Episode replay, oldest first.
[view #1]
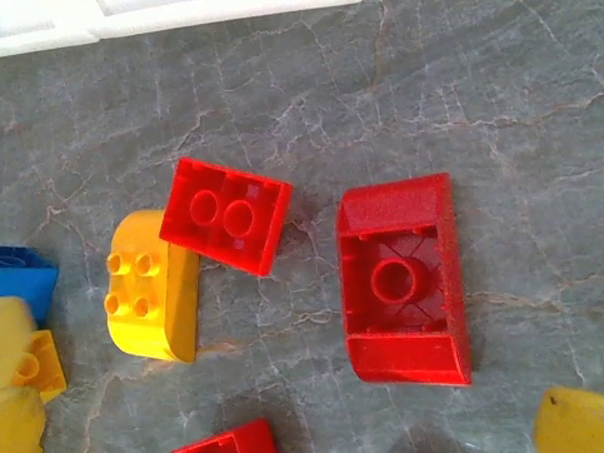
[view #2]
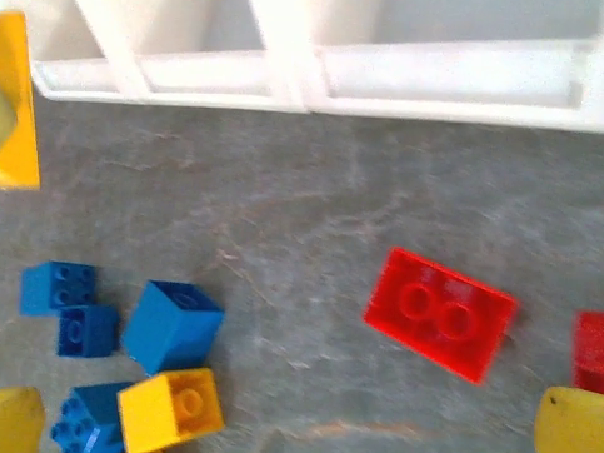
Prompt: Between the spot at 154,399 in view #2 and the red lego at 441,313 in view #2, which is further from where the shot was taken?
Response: The spot at 154,399 in view #2.

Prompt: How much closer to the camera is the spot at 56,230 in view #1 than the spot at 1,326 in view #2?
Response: 5.8 inches.

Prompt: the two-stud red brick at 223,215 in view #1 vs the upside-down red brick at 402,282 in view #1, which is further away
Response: The two-stud red brick.

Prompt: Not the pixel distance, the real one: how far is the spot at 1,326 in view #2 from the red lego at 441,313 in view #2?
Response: Approx. 14.8 inches.

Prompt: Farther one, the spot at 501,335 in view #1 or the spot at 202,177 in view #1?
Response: The spot at 202,177 in view #1.

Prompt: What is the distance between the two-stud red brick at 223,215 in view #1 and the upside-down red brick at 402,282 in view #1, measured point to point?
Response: Approx. 2.6 inches.

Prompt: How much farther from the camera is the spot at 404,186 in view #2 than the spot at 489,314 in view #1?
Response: 2.6 inches.

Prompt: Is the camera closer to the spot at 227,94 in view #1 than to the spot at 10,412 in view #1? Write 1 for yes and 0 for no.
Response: 0

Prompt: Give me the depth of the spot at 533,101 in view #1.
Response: Approx. 5.8 inches.

